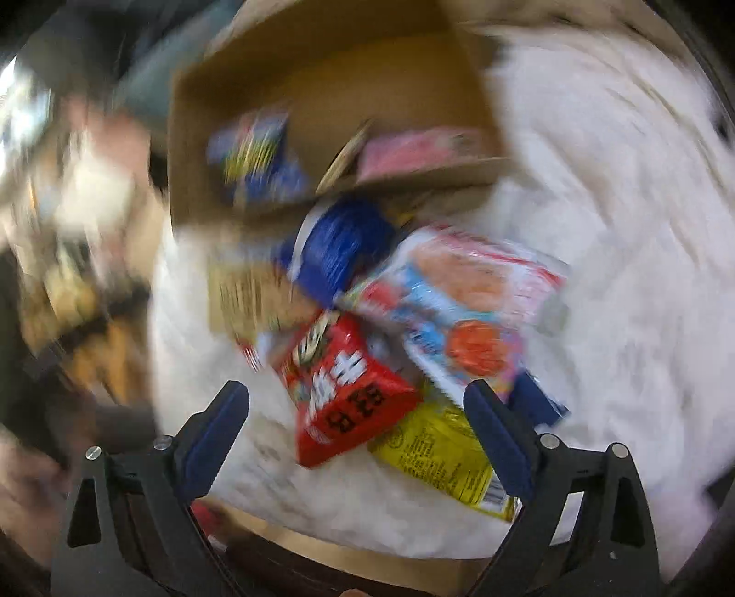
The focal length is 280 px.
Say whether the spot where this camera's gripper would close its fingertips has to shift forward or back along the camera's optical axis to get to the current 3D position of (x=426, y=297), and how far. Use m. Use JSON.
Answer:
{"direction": "forward", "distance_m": 0.028}

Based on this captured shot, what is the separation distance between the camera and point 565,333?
151 millimetres

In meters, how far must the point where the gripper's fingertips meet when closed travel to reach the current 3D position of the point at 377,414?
0.034

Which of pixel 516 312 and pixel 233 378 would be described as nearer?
pixel 516 312

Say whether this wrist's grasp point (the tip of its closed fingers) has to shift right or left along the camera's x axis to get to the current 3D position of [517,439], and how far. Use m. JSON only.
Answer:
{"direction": "right", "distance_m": 0.048}

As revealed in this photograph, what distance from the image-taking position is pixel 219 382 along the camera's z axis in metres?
0.272

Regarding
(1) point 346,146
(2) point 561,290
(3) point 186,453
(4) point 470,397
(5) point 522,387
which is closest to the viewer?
(3) point 186,453

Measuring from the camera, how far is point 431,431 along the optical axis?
0.149 metres

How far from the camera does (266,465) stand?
0.227 meters

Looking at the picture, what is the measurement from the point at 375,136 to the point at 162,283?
1.238ft

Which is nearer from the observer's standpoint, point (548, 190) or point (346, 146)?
point (548, 190)

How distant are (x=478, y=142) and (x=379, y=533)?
33.2 cm

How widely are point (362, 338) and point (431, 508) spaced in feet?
0.454

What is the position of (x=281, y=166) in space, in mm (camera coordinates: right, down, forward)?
(-70, -129, 235)

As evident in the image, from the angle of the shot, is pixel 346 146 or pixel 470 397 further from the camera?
pixel 346 146

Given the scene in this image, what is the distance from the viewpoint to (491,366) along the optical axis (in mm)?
132

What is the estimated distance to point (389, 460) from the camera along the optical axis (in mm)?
166

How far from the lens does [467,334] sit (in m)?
0.144

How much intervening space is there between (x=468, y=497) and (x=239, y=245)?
0.320 meters

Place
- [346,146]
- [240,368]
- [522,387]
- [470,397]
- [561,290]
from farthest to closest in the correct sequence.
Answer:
[240,368]
[346,146]
[561,290]
[522,387]
[470,397]

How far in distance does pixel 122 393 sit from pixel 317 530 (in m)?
1.477

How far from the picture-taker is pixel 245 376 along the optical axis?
259 millimetres

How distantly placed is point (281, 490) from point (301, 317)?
16.5cm

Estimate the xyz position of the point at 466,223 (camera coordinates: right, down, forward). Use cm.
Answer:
(8.5, -6.3, 20.0)

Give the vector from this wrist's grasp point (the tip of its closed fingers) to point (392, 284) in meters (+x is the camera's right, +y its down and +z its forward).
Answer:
(0.020, -0.049, 0.036)

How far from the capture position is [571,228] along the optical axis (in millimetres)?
161

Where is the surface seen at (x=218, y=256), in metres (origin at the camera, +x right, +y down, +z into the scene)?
(-0.169, -0.060, 0.316)
